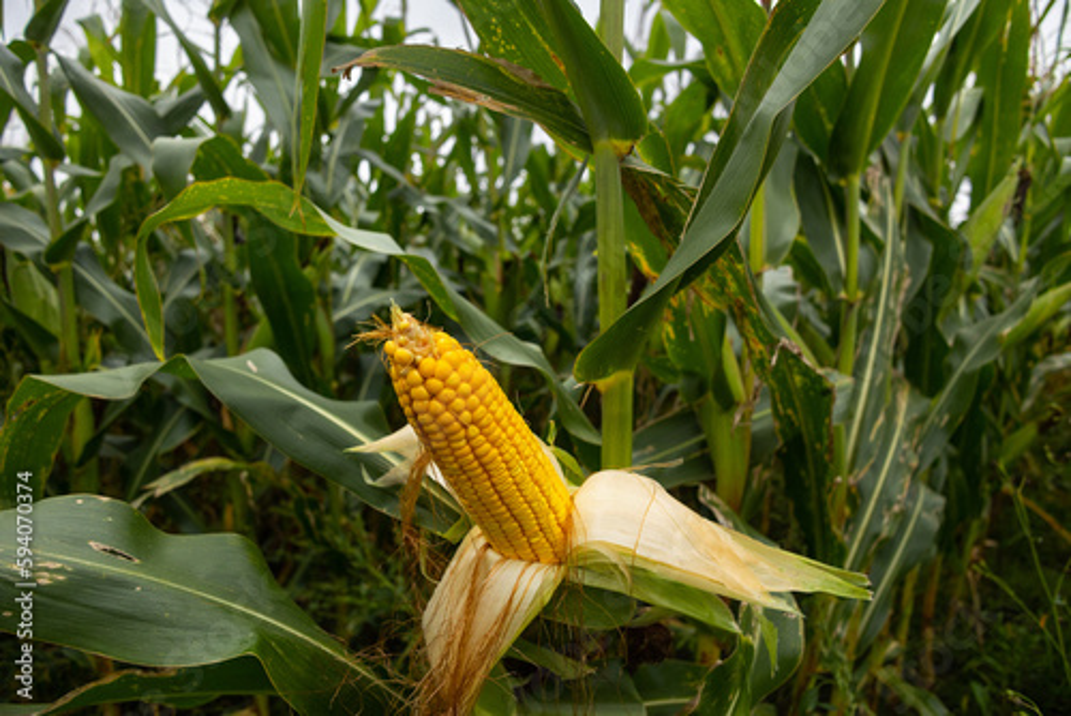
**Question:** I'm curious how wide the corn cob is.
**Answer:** 2.2in

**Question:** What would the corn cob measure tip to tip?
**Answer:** 7.0in

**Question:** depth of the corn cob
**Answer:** 20.6in

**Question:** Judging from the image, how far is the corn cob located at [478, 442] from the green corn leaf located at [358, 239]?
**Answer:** 8.9in

